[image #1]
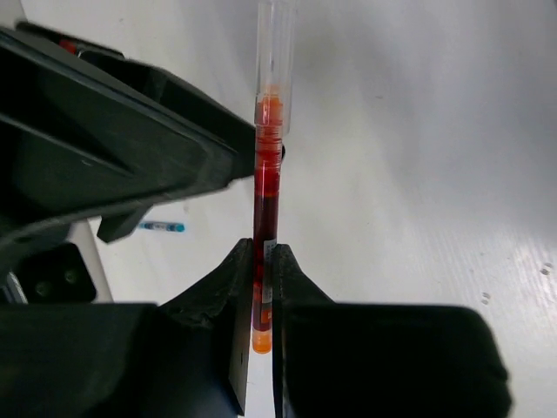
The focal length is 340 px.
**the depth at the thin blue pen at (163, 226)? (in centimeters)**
47.5

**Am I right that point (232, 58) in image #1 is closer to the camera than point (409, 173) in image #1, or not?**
Nope

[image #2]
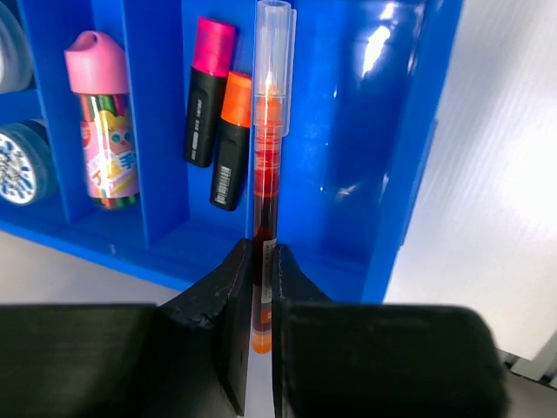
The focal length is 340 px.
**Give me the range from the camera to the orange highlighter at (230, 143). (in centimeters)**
25.0

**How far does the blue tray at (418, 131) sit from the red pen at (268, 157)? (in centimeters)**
7.1

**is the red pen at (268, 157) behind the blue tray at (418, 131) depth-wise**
Nope

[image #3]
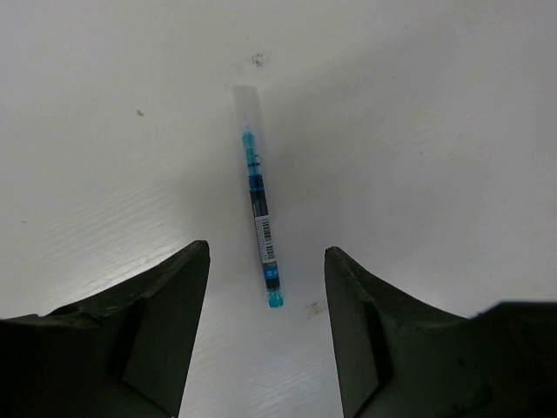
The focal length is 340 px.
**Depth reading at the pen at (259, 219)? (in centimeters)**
21.8

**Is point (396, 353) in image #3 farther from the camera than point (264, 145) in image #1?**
Nope

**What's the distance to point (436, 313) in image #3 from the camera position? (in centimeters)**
7.6

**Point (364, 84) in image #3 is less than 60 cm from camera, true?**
Yep

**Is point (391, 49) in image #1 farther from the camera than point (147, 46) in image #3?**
Yep

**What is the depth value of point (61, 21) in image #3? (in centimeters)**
20.5

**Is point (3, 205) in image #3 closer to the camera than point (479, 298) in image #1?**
Yep

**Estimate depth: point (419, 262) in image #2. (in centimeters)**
26.2

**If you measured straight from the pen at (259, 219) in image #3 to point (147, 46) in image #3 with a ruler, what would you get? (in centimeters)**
12.8

